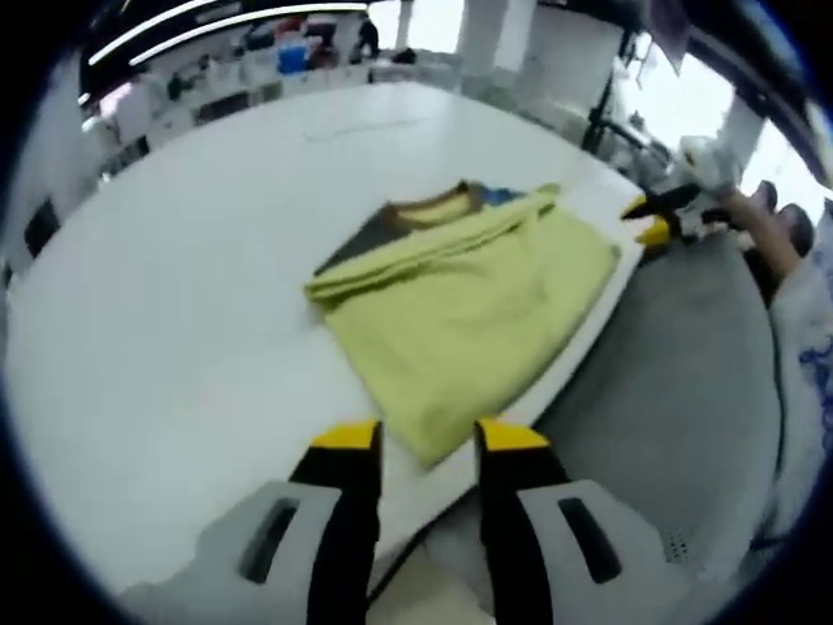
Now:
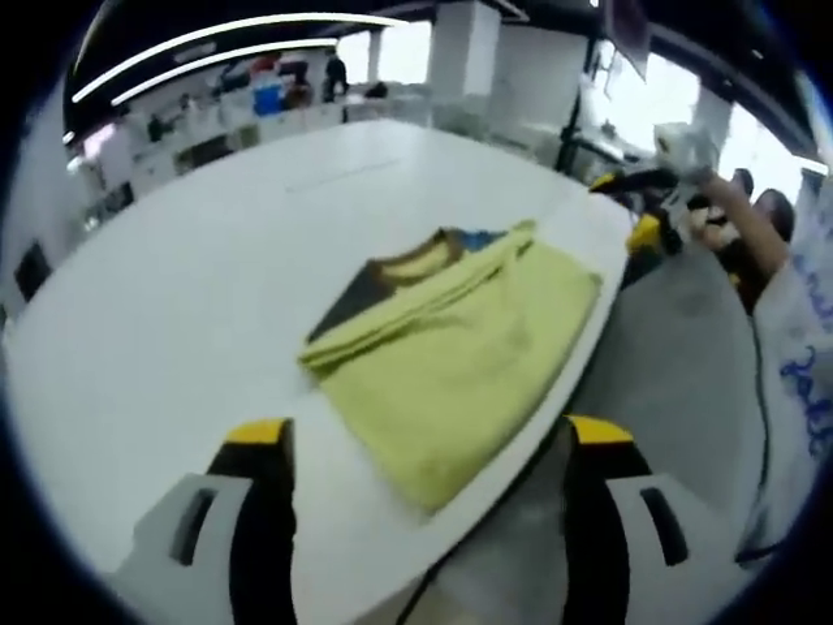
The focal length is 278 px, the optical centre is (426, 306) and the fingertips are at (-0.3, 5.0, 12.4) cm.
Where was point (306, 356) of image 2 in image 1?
[313, 285]
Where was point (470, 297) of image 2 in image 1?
[486, 248]
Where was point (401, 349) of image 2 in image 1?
[411, 289]
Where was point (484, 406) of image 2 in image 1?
[494, 356]
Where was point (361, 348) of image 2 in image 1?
[369, 284]
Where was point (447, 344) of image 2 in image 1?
[458, 289]
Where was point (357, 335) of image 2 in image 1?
[366, 270]
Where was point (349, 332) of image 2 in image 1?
[358, 267]
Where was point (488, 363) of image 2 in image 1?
[501, 313]
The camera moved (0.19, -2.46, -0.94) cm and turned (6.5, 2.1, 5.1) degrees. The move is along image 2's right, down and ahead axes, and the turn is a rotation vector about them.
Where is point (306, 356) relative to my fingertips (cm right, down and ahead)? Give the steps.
In image 1: (313, 285)
Lens distortion: too large to triangulate
Depth ≈ 20.8 cm
Right of the camera ≈ -9.7 cm
Down from the camera ≈ 4.0 cm
Offset = (right, down, depth) - fingertips = (-9.7, 4.0, 20.8) - (-0.3, 5.0, 12.4) = (-9.4, -1.0, 8.4) cm
If I closed now, would that point be between the fingertips? no
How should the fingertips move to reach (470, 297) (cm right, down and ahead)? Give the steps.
In image 1: (486, 248)
Lens distortion: too large to triangulate
Depth ≈ 29.6 cm
Right of the camera = (x - centre x) × depth / focal length = (470 - 426) × 29.6 / 278 = 4.7 cm
Down from the camera = (y - centre y) × depth / focal length = (297 - 306) × 29.6 / 278 = -1.0 cm
Offset = (right, down, depth) - fingertips = (4.7, -1.0, 29.6) - (-0.3, 5.0, 12.4) = (5.0, -6.0, 17.2) cm
If I closed now, would that point be between the fingertips? no
